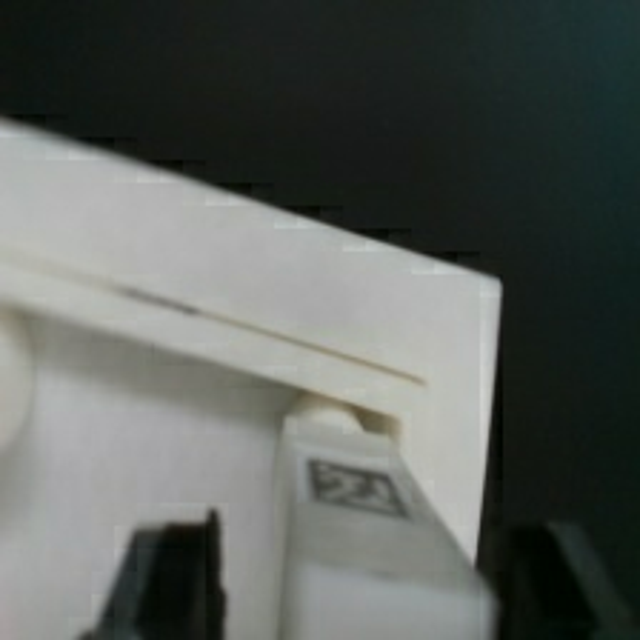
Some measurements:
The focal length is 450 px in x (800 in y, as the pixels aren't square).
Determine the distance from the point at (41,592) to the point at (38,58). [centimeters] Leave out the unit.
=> 9.9
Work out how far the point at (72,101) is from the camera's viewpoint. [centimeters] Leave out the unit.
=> 15.0
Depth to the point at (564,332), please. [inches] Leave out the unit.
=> 6.6
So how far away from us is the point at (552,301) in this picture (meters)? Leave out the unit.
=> 0.167
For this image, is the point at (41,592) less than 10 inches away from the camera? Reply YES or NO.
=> YES
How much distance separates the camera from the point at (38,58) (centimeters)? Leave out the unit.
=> 14.9
